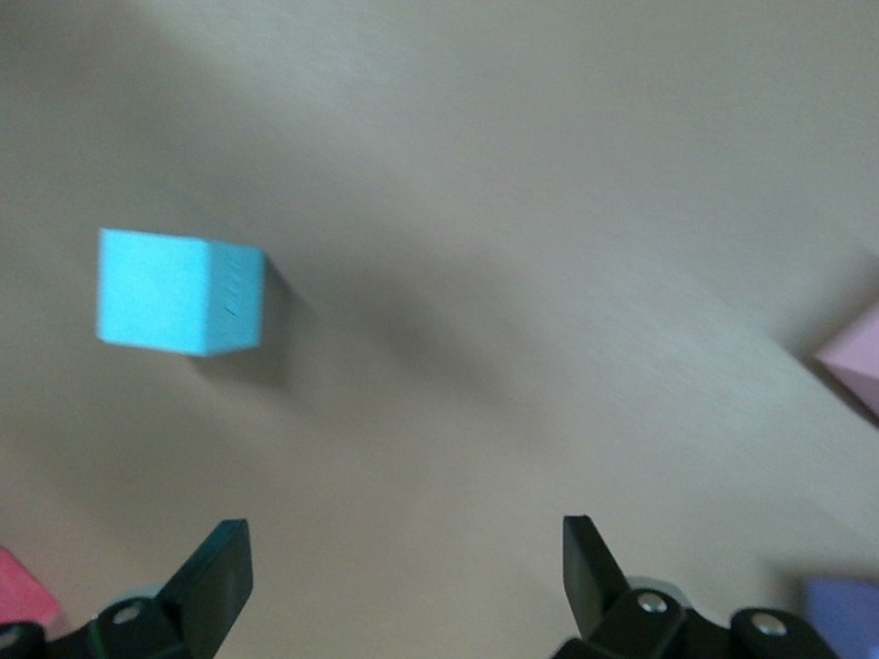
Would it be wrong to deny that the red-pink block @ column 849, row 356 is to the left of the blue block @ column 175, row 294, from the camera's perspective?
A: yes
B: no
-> B
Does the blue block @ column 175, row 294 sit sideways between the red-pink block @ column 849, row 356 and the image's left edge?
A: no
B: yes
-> B
